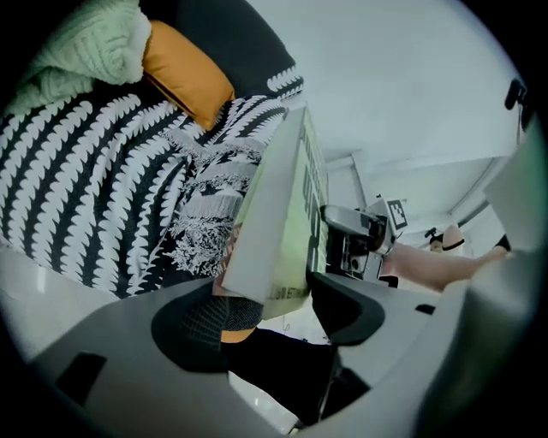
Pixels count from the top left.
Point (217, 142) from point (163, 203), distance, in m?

0.159 meters

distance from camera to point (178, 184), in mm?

206 millimeters

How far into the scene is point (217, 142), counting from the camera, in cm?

23.6 centimeters

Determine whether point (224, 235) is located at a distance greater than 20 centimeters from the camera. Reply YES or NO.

NO

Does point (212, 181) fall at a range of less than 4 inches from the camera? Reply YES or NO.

NO

